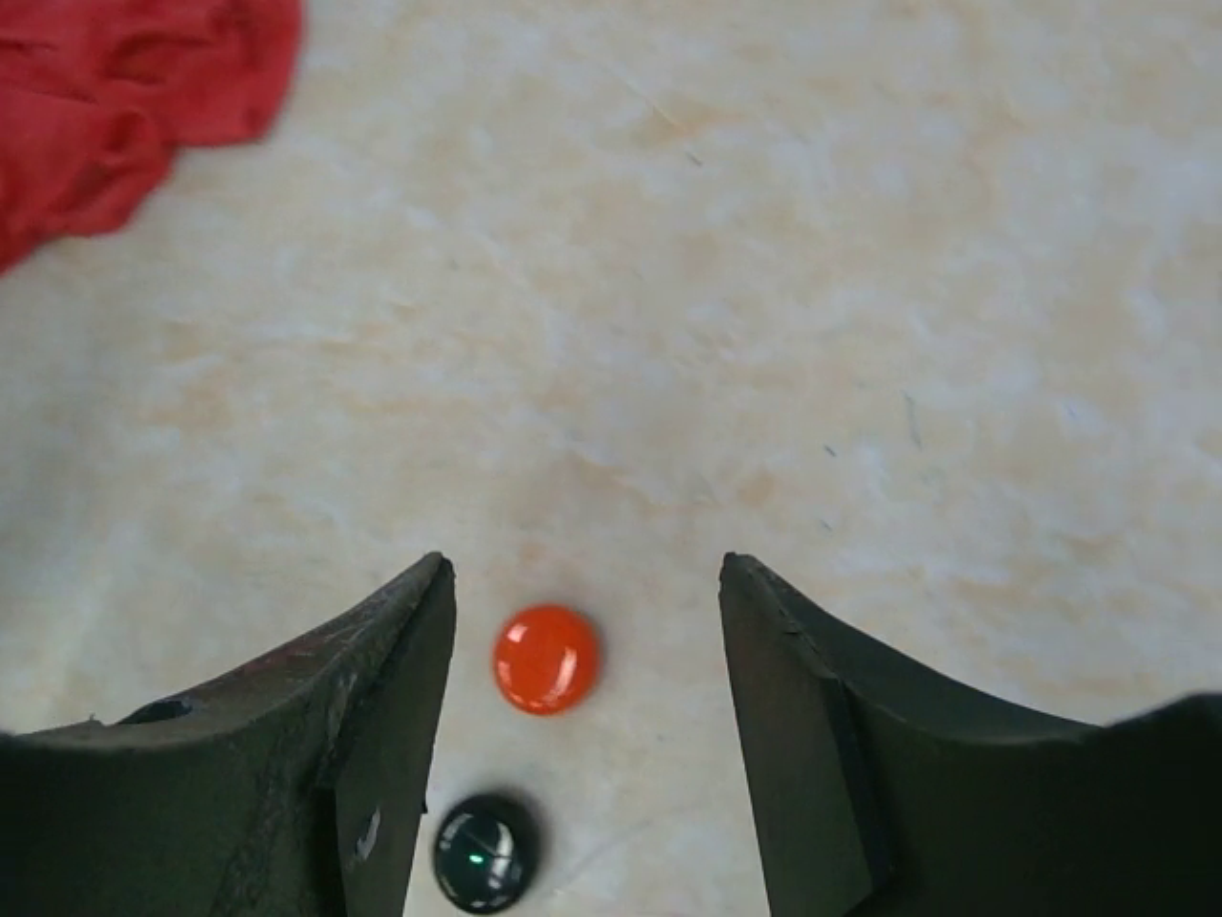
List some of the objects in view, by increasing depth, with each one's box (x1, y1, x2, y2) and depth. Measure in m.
black ball: [433, 793, 540, 915]; 0.316 m
red ball: [493, 604, 600, 714]; 0.331 m
red cloth: [0, 0, 302, 273]; 0.479 m

